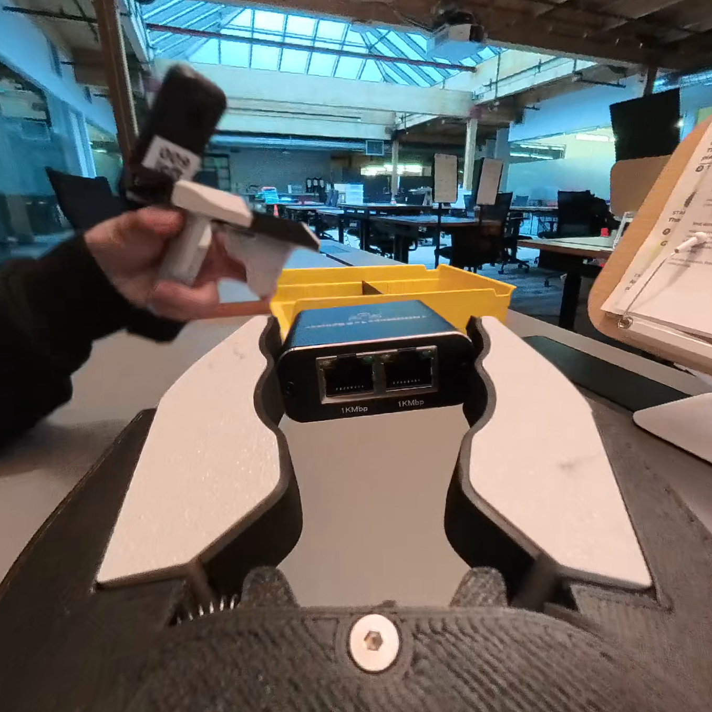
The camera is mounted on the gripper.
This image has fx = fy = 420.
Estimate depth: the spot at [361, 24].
About 478.5 centimeters from the camera.
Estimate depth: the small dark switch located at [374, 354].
About 11.0 centimeters from the camera.
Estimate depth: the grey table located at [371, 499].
About 30.8 centimeters from the camera.
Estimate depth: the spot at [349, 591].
About 23.7 centimeters from the camera.
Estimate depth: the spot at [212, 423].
About 8.8 centimeters from the camera.
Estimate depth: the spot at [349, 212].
About 479.2 centimeters from the camera.
